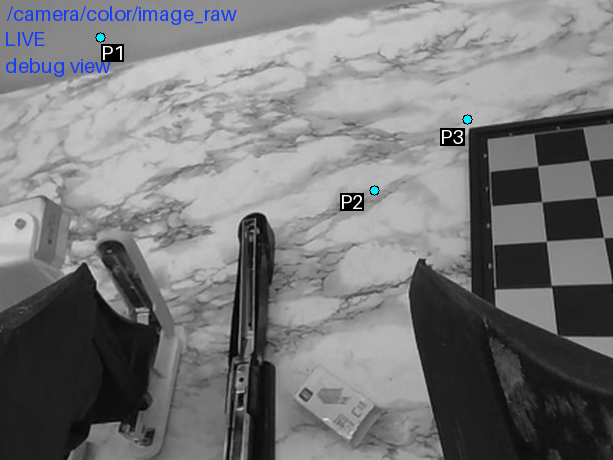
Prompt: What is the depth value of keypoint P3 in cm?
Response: ~52.0 cm.

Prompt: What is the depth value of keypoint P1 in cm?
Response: ~79.4 cm.

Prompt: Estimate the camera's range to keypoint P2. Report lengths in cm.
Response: ~50.7 cm.

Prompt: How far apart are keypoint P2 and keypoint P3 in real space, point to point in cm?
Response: ~11.2 cm.

